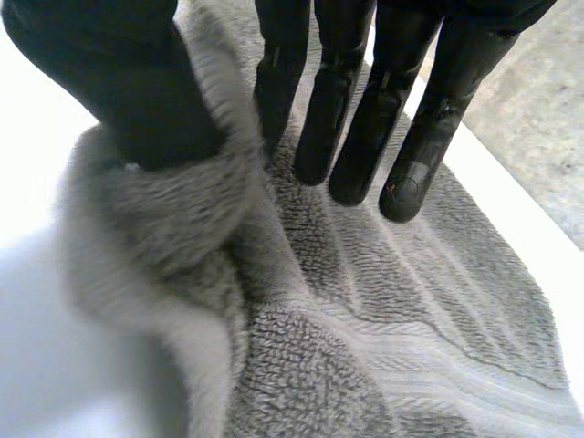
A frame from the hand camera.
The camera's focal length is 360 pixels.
Where along the depth axis is the spot at (529, 193), counting from the camera?
A. 669 mm B. 1420 mm
A
From the camera, how far is the spot at (547, 237)?
A. 906 mm B. 2132 mm C. 1390 mm D. 591 mm
D
depth from camera for the spot at (543, 59)
A. 1321 mm B. 628 mm
B
Range to the spot at (578, 164)?
A. 620 mm B. 1006 mm
A
